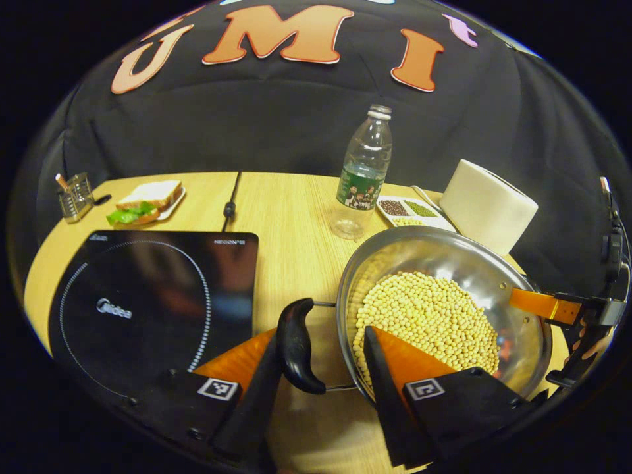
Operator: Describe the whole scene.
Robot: A wooden table in front of a black cloth backdrop holds a black induction cooktop, a metal pot of pale yellow beans, a clear bottle, a sandwich, a glass jar and a white container. Large letters decorate the backdrop. Black and orange gripper fingers reach in from the bottom, with one by the pot's black handle.
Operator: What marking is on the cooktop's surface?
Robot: It has a large pale circle with the Midea logo inside.
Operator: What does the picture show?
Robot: A gripper working at a wooden table with a cooktop, a metal pot of beans and a few food items.
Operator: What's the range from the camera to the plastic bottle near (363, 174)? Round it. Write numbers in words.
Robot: Nine inches.
